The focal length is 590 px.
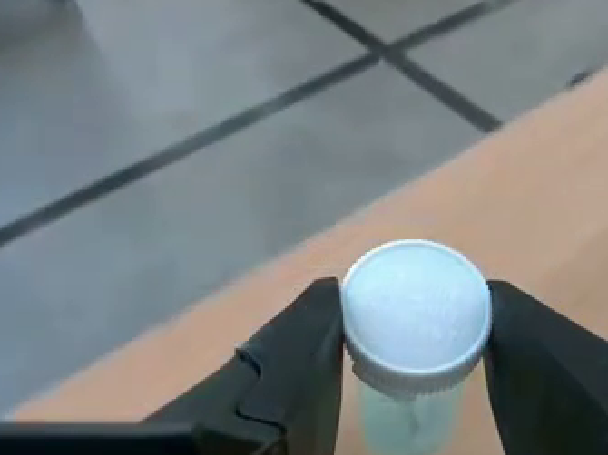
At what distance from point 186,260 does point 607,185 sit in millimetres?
1368

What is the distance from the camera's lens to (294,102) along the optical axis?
6.121 ft

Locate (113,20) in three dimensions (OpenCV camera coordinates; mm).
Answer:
(-749, -823, 2393)

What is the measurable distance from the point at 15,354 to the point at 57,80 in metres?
1.115

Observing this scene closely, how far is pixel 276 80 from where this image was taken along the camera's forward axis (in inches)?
77.27

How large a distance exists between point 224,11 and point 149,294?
52.39 inches

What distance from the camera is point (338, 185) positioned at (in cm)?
158.4

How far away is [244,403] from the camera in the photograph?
64 millimetres

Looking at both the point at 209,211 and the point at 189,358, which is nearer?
the point at 189,358

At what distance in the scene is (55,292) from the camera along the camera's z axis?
1.523 m

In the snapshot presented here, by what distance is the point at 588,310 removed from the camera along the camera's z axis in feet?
0.582

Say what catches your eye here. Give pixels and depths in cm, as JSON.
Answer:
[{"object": "white cap", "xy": [416, 312], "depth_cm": 10.0}]

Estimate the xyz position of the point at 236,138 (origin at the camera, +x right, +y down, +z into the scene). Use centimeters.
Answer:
(-19.6, -26.8, 179.0)

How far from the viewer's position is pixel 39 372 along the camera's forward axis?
4.537 ft

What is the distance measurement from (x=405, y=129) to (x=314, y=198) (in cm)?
36.2

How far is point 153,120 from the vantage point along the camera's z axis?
75.66 inches

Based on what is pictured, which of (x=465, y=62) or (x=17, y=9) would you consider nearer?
(x=465, y=62)

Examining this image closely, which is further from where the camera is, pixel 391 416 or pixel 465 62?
pixel 465 62
